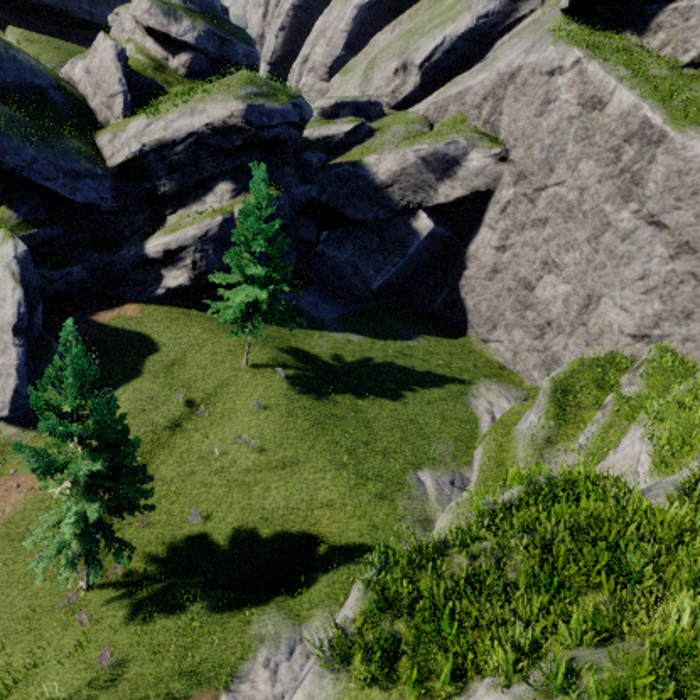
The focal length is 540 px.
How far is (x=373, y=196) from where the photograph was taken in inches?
1378

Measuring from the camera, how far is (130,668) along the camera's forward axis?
15.5 metres

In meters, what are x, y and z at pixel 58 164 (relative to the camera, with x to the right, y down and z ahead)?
(-16.15, -10.26, 28.81)

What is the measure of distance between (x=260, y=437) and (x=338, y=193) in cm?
1757

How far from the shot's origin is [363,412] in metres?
28.2

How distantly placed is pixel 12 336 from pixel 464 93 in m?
30.8

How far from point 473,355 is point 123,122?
25755 millimetres

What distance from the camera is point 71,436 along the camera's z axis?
14837 millimetres

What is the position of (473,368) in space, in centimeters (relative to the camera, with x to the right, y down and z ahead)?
(763, 112, 3434)

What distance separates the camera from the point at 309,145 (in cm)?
3225

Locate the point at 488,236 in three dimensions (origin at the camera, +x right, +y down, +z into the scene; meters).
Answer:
(8.98, -7.46, 35.81)

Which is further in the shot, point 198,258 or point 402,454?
point 198,258

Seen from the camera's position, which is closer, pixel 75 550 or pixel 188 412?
pixel 75 550

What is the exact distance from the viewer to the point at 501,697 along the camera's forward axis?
839 cm

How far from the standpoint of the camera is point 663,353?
24730mm

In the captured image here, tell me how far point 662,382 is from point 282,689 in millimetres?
18960

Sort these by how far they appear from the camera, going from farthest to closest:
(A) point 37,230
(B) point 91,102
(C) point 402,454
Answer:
1. (B) point 91,102
2. (A) point 37,230
3. (C) point 402,454

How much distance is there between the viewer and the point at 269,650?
643 inches

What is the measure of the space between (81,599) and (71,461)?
6867mm

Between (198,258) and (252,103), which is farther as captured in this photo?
(198,258)

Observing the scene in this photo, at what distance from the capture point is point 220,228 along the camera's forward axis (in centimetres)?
3010

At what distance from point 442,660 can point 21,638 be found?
630 inches

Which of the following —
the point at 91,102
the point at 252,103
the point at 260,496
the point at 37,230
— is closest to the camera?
the point at 260,496
